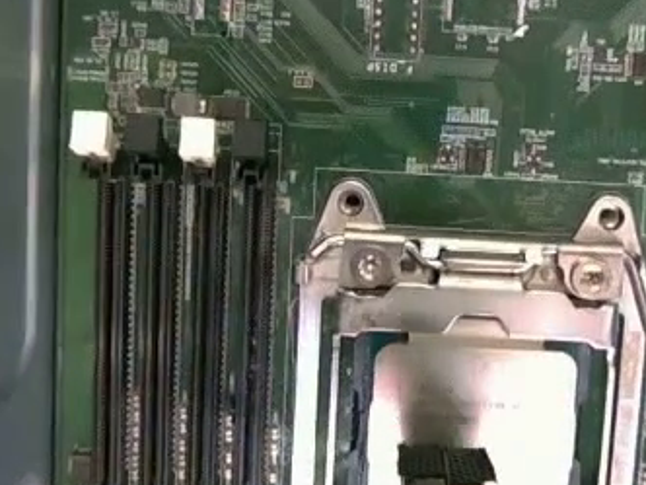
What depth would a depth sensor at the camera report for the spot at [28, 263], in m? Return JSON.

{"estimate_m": 0.168}

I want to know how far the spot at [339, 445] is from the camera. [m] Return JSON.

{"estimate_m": 0.173}

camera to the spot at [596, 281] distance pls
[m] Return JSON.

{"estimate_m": 0.160}

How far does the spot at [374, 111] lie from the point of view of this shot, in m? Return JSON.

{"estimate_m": 0.164}

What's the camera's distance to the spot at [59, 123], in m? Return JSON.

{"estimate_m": 0.170}

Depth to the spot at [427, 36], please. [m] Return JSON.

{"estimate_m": 0.160}

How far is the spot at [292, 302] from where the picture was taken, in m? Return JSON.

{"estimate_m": 0.170}

